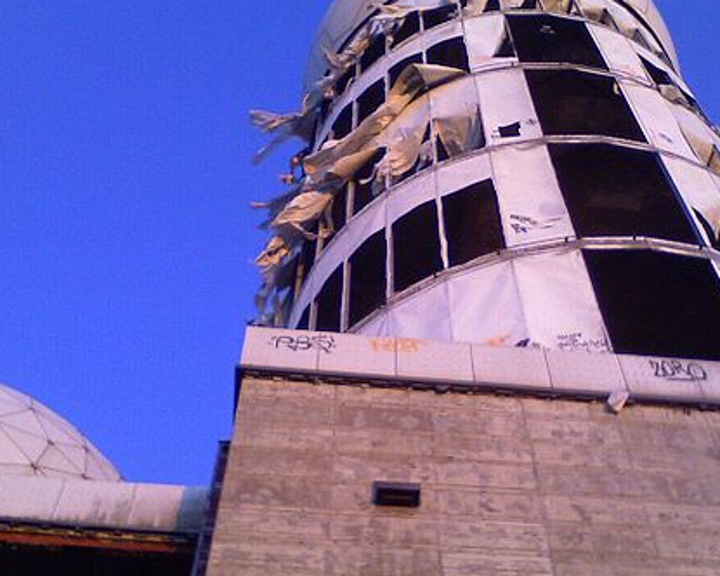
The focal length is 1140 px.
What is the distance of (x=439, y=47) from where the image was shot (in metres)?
25.8

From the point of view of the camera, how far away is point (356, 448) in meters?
11.4

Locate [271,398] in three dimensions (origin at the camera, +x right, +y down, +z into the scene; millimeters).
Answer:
(-933, 1163, 12103)

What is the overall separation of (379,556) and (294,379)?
2.72 m

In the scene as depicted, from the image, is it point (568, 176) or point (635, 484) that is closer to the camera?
point (635, 484)

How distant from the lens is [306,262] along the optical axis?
23447 millimetres

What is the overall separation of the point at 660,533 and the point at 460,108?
510 inches

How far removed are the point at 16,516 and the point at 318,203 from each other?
39.4 ft

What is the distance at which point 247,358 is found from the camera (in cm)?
1257

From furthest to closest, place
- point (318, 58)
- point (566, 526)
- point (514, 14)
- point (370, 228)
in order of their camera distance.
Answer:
point (318, 58) > point (514, 14) > point (370, 228) > point (566, 526)

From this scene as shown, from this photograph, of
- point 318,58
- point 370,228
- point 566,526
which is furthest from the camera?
point 318,58

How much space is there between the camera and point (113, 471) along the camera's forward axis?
22915mm

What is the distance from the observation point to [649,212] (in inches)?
775

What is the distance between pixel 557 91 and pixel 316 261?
6.00 metres

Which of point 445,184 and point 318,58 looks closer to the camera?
point 445,184

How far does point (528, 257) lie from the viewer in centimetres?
1672

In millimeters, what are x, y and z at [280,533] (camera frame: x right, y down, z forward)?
(-718, 2216, 10371)

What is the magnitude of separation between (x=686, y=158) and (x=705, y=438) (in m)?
9.78

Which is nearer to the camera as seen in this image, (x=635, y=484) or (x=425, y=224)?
(x=635, y=484)

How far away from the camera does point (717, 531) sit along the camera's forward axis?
1072cm

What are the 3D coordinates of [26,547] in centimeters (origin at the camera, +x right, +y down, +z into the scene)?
(-352, 274, 1229)

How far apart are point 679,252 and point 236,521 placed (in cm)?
920

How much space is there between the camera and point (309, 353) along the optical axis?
41.6 ft
